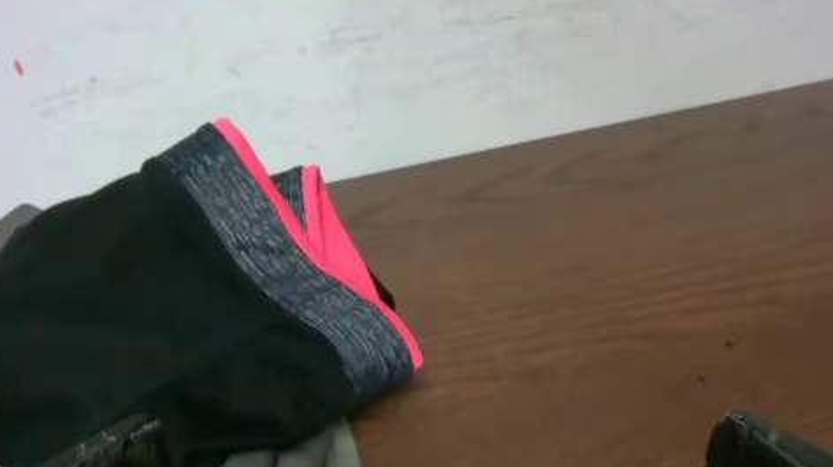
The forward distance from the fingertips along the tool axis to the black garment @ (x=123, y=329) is 13.2 cm.
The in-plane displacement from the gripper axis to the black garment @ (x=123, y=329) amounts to 13.6 cm to the left and 7.0 cm down.
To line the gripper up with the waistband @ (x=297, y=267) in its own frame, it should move 7.5 cm to the left and 7.3 cm down.
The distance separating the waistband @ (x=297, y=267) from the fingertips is 21.9 cm.
